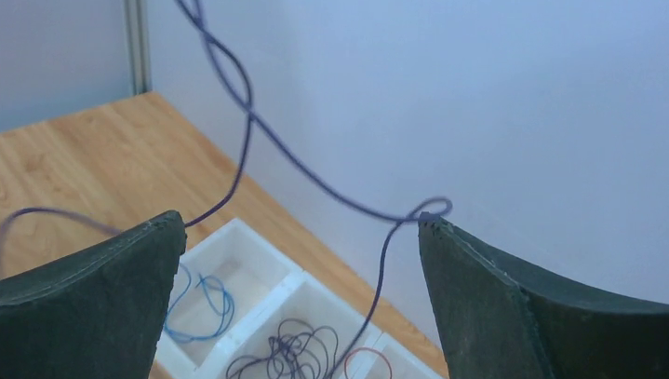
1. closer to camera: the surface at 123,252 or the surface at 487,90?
surface at 123,252
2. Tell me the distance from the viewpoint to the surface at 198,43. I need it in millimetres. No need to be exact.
659
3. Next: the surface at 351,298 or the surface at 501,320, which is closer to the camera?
surface at 501,320
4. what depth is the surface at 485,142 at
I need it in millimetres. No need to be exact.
406
